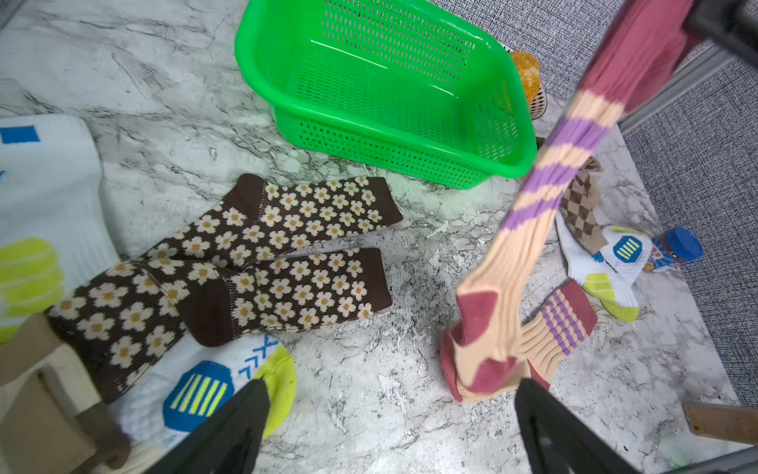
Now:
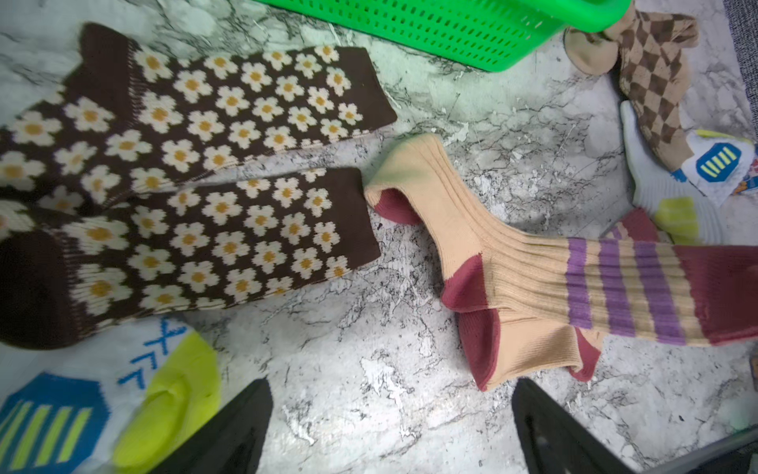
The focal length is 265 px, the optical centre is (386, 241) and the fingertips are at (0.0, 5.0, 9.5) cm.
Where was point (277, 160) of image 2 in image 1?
[330, 242]
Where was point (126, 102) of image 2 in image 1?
[256, 211]
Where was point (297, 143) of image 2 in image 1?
[344, 233]
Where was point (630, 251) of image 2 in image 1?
[567, 309]
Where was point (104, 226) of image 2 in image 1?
[247, 278]
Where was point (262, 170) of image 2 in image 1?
[322, 248]
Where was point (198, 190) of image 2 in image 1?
[288, 260]
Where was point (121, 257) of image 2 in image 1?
[251, 296]
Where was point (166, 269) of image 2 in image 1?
[268, 305]
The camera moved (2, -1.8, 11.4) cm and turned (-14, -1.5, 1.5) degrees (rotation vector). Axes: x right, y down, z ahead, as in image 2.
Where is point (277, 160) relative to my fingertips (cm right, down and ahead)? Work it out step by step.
Same point in image 1: (330, 242)
Lens distortion: small
Without the rotation = (330, 242) rotated by (14, 1.5, -1.5) degrees = (335, 178)
Shift in x = 335 - 277 = 58 px
Pixels from centre = 335 - 386 = -51 px
Depth = (focal length * move right - pixels from centre * move ahead) / shift = (265 * 2 - (-51) * 11.4) / 58 = (530 - (-581.4)) / 58 = 1111.4 / 58 = 19.2 cm
Right of the camera ≈ -7.9 cm
Down from the camera ≈ -5.5 cm
From the fingertips = (right, down, depth) - fingertips = (-7.9, -5.5, 19.2) - (0.0, 5.0, 9.5) = (-7.9, -10.5, 9.7) cm
Between the fingers? no
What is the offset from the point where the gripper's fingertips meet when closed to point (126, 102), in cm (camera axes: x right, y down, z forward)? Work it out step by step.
Same point in image 1: (256, 211)
Lens distortion: small
Without the rotation = (256, 211) rotated by (14, 1.5, -1.5) degrees = (256, 147)
Shift in x = 256 - 126 = 130 px
Pixels from centre = 256 - 386 = -130 px
Depth = (focal length * move right - pixels from centre * move ahead) / shift = (265 * 2 - (-130) * 11.4) / 130 = (530 - (-1482)) / 130 = 2012 / 130 = 15.5 cm
Right of the camera ≈ -15.3 cm
Down from the camera ≈ -7.6 cm
From the fingertips = (right, down, depth) - fingertips = (-15.3, -7.6, 15.5) - (0.0, 5.0, 9.5) = (-15.3, -12.6, 6.0) cm
Between the fingers? no
